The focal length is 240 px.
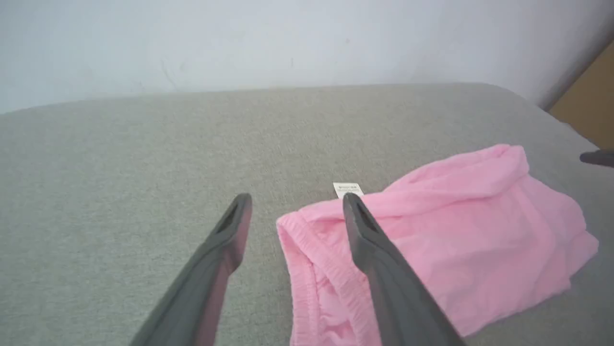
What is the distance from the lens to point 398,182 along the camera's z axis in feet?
0.831

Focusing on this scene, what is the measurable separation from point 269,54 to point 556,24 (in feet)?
2.761

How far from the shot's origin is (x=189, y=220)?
214 mm

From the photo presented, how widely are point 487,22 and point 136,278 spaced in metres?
0.856

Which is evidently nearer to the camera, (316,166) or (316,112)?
(316,166)

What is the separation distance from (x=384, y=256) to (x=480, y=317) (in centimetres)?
18.7

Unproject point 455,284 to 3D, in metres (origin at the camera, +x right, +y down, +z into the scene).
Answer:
(0.122, 0.095, 0.188)

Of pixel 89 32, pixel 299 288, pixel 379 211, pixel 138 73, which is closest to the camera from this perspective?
pixel 299 288

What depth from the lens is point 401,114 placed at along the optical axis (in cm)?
38.9

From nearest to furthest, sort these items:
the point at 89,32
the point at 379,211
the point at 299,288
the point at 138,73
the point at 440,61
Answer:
the point at 299,288 → the point at 379,211 → the point at 89,32 → the point at 138,73 → the point at 440,61

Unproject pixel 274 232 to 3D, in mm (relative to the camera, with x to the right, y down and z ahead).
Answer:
(-28, 59, 215)

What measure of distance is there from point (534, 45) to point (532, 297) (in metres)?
0.845

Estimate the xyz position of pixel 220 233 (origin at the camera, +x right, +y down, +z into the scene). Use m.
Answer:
(-0.028, 0.022, 0.079)

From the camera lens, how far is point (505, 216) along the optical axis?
0.786 ft

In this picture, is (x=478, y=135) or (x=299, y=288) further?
(x=478, y=135)

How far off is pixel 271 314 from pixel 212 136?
0.697ft

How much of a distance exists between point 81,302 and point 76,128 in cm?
23.9

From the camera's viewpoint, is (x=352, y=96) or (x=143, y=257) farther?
(x=352, y=96)

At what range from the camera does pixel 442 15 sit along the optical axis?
0.545 metres

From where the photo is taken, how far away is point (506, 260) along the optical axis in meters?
0.211

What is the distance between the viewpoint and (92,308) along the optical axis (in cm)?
16.4

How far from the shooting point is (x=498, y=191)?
258 mm

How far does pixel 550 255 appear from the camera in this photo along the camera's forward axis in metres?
0.215
